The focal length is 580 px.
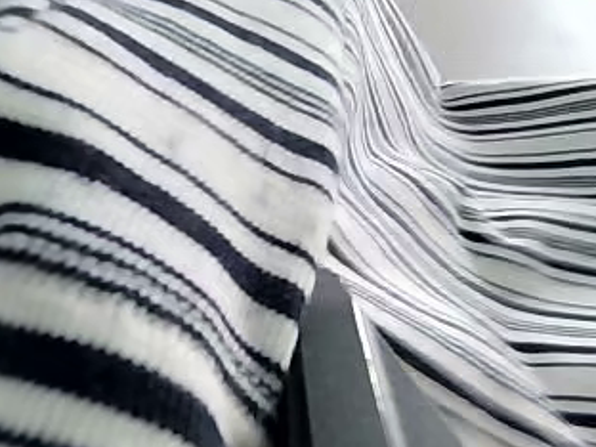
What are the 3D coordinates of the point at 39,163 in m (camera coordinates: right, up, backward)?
(-0.029, 0.007, -0.062)

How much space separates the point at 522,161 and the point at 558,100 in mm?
32

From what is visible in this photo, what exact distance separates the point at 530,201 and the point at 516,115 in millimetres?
43

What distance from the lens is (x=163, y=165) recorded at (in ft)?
0.219

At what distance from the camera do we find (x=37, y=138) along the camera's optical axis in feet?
0.205

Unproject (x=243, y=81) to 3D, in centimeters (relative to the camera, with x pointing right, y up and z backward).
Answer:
(-0.8, 2.1, -8.7)

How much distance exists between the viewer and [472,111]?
0.240 metres

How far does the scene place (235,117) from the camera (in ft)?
0.265

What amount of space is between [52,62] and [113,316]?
0.030 meters

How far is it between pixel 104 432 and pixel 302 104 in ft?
0.178

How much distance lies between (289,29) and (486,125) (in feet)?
0.514

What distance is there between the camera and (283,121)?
0.278ft

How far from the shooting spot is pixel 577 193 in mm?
217

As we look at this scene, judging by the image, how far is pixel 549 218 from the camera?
0.206 m

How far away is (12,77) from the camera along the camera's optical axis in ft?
0.206

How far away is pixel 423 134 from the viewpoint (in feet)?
0.727

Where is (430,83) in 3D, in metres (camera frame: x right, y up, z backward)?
(0.055, 0.058, -0.248)
